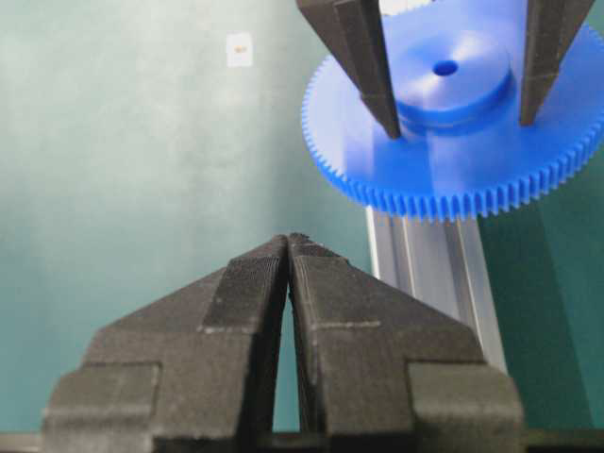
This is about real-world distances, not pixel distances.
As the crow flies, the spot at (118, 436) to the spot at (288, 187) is 311 mm.
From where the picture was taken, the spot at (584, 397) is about 304 mm away.
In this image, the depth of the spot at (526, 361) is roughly 314 mm.
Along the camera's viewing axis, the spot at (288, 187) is 371 mm out.
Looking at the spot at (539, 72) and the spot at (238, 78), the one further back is the spot at (238, 78).
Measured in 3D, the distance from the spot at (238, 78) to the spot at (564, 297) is 246 mm.
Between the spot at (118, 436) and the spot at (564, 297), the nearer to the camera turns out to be the spot at (118, 436).
